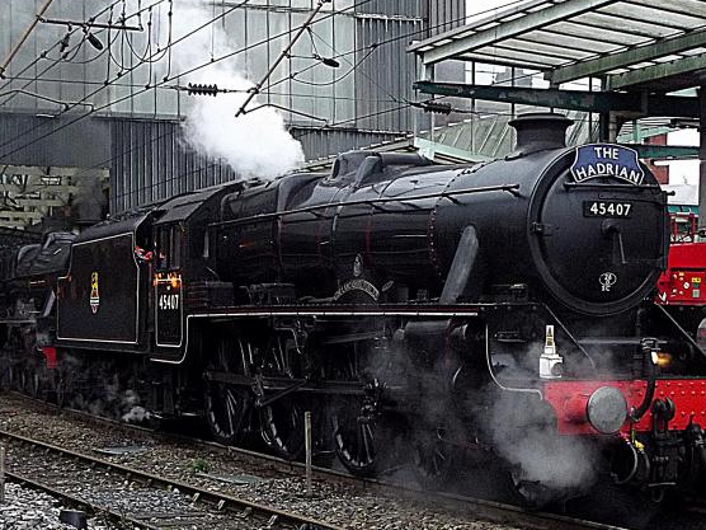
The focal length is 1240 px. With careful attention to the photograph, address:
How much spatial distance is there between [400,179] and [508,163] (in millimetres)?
1630

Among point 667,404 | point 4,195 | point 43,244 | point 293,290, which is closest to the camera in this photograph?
point 667,404

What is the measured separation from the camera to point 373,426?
12.0 m

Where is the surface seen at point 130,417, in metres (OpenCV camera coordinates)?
(-3.28, 2.25, 18.32)

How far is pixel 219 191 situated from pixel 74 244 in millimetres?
5391

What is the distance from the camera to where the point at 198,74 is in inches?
1123

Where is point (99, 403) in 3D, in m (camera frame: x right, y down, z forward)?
(-4.06, 2.22, 19.93)

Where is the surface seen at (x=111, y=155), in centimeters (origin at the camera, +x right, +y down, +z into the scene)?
(-644, -290, 3332)

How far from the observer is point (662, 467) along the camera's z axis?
10.1m

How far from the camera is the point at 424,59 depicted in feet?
62.3

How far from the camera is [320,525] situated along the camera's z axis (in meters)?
9.61

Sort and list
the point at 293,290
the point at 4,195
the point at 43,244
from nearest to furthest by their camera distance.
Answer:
the point at 293,290 → the point at 43,244 → the point at 4,195

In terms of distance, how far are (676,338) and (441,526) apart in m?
2.97

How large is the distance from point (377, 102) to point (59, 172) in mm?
9599

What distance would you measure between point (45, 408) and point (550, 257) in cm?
1372

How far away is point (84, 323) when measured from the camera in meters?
19.4

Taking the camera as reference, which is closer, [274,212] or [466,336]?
[466,336]

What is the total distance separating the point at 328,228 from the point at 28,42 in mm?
20808

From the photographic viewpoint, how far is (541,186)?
1042cm

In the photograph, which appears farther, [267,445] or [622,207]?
[267,445]

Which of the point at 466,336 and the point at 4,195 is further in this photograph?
the point at 4,195

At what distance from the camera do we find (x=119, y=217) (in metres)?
19.0

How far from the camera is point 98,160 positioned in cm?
3339
